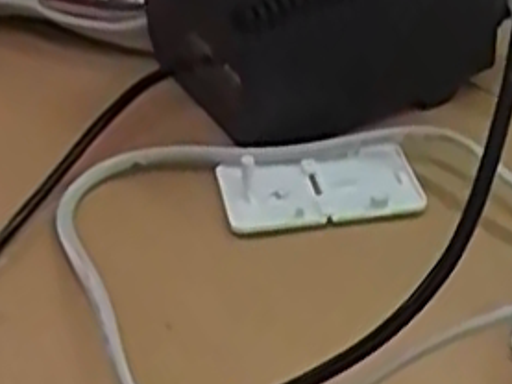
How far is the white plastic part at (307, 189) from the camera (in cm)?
49.7
